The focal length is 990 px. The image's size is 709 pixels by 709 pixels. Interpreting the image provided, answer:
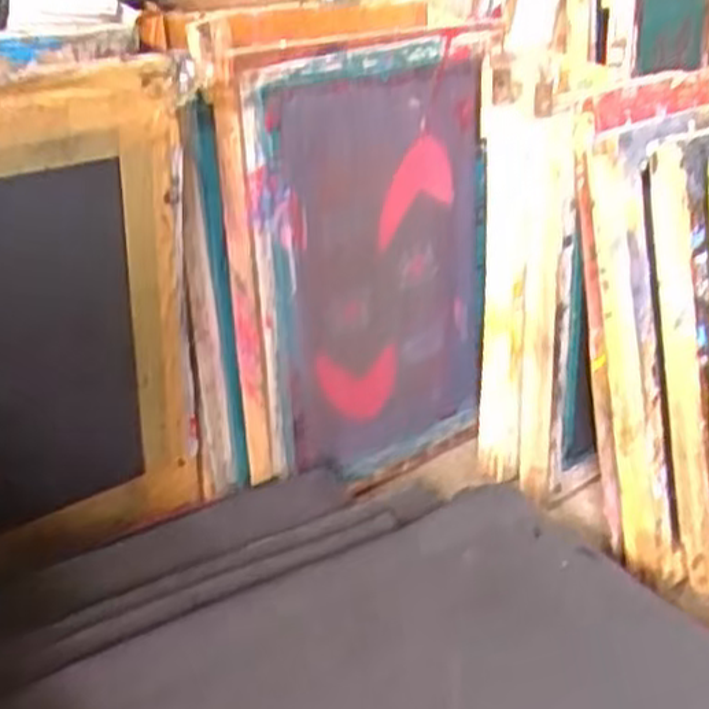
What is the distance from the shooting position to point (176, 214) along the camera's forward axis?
2.816 ft

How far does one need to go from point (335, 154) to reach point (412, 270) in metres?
0.173

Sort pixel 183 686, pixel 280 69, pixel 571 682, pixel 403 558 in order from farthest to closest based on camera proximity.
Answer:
pixel 280 69, pixel 403 558, pixel 571 682, pixel 183 686

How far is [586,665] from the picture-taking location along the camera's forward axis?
724mm

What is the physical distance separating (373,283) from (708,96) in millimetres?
371

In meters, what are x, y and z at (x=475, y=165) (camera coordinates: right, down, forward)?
(0.123, -0.193, 1.021)

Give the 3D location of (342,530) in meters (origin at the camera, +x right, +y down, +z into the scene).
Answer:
(-0.010, 0.147, 0.821)

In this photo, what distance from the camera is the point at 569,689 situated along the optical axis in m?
0.709

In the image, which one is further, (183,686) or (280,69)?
(280,69)

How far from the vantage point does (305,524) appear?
0.829 m

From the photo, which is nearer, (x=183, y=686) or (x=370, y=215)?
(x=183, y=686)

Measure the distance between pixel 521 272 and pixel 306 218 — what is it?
0.238m

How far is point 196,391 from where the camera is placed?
37.42 inches

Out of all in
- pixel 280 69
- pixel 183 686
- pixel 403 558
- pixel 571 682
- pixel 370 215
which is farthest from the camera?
pixel 370 215

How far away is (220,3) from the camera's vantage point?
1038mm

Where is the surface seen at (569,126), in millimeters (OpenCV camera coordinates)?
(201, -212, 934)

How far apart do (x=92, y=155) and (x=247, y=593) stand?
14.35 inches

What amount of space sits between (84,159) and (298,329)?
0.885 ft

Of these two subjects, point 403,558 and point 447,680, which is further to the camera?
point 403,558

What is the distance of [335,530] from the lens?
2.698ft

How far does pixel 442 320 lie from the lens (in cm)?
108.0

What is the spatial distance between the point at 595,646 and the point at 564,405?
329mm

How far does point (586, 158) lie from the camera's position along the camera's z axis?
0.892 meters
